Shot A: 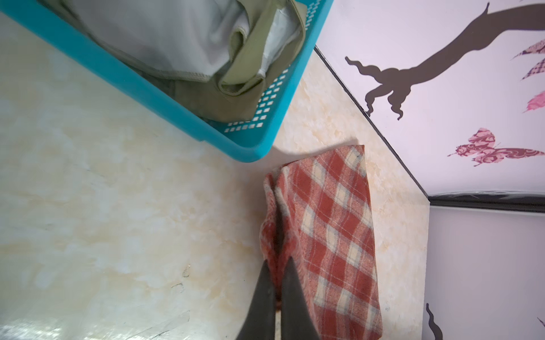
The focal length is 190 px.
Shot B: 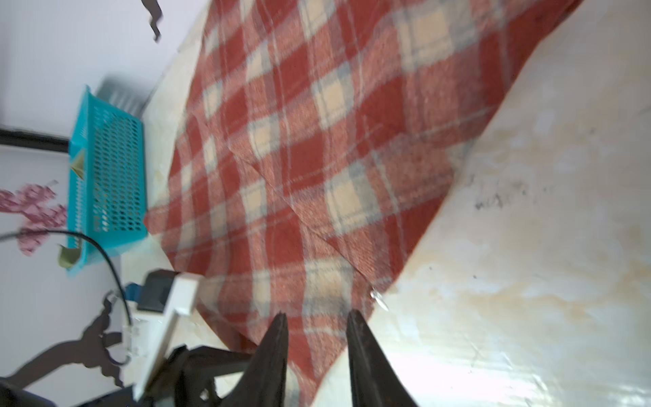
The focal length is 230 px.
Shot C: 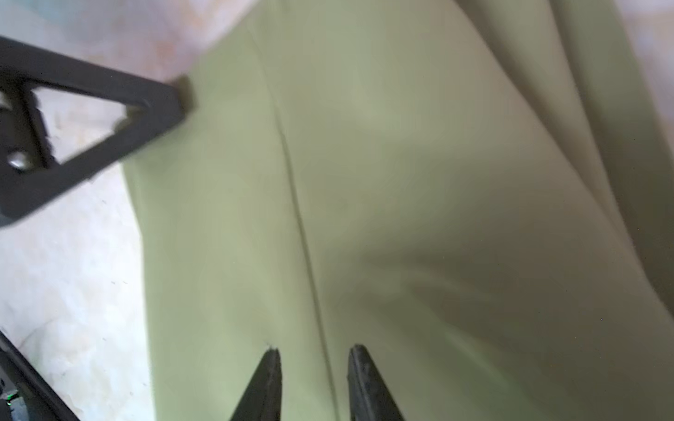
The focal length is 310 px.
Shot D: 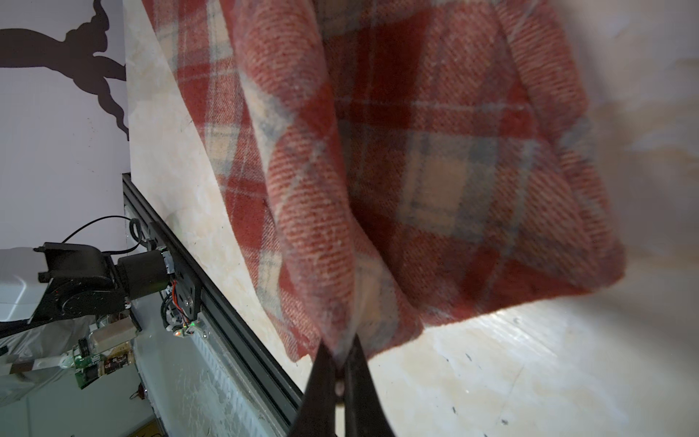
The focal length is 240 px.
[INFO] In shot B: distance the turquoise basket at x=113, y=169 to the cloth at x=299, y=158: 0.489 m
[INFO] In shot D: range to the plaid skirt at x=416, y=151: 0.120 m
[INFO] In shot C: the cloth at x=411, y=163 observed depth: 0.109 m
